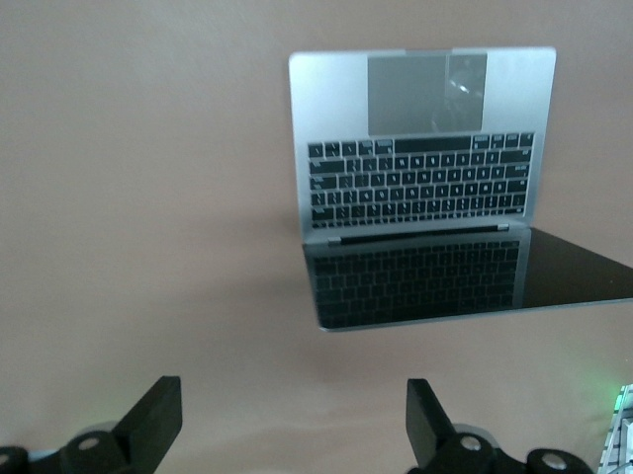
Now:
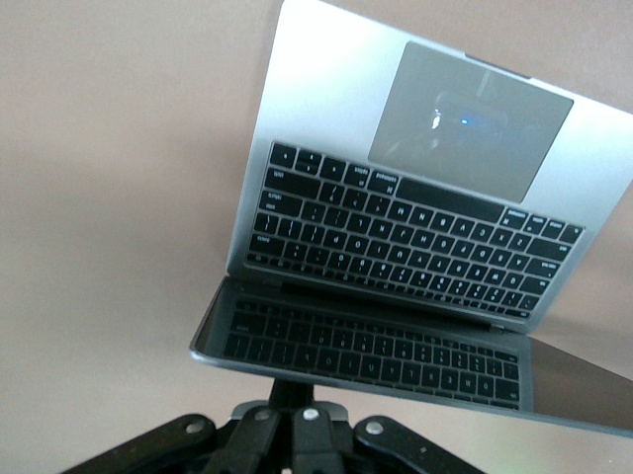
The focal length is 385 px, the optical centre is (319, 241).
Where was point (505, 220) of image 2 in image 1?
[475, 145]
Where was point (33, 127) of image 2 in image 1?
[165, 184]
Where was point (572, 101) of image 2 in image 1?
[485, 53]
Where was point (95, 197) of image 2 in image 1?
[208, 217]
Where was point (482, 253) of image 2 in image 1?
[469, 174]
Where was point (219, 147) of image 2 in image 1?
[275, 159]
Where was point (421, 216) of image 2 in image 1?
[417, 161]
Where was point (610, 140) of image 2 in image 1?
[523, 69]
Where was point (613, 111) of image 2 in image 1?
[515, 51]
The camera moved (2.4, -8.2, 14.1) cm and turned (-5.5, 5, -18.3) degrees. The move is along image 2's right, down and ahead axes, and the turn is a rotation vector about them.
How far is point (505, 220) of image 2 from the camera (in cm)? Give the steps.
Match in image 1: (475, 145)
Lens distortion: small
Without the rotation = (475, 145) rotated by (5.5, -5, 18.3) degrees = (468, 158)
Shift in y = 158 − 220 = -62 px
Pixels from centre = 158 − 241 = -83 px
Depth = (focal length × move down − pixels from centre × move ahead) / shift = (385 × (-8.2) − (-83) × 14.1) / (-62) = (-3157 − (-1170.3)) / (-62) = -1986.7 / (-62) = 32.0 cm
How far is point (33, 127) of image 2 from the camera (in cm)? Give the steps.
Match in image 1: (165, 184)
Lens distortion: small
Without the rotation = (165, 184) rotated by (5.5, -5, 18.3) degrees = (154, 89)
Shift in x = 154 − 33 = 121 px
Pixels from centre = 154 − 319 = -165 px
Depth = (focal length × move right − pixels from centre × move ahead) / shift = (385 × 2.4 − (-165) × 14.1) / 121 = (924 − (-2326.5)) / 121 = 3250.5 / 121 = 26.9 cm
